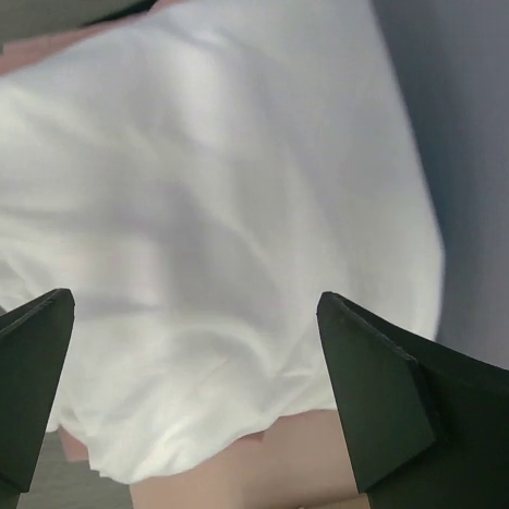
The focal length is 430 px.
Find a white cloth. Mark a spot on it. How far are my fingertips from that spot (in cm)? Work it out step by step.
Where the fingertips would meet: pixel (193, 298), depth ≈ 14.9 cm
White cloth: pixel (205, 168), depth ≈ 20.3 cm
Forward = object depth - fingertip depth = 20.3 - 14.9 = 5.4 cm
Right of the fingertips ≈ 0.5 cm
Down from the fingertips ≈ -5.5 cm
Total distance = sqrt(forward^2 + right^2 + down^2) = sqrt(5.4^2 + 0.5^2 + (-5.5)^2) = 7.7 cm
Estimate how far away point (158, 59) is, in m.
0.20
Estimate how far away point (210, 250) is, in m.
0.21
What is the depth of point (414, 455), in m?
0.08
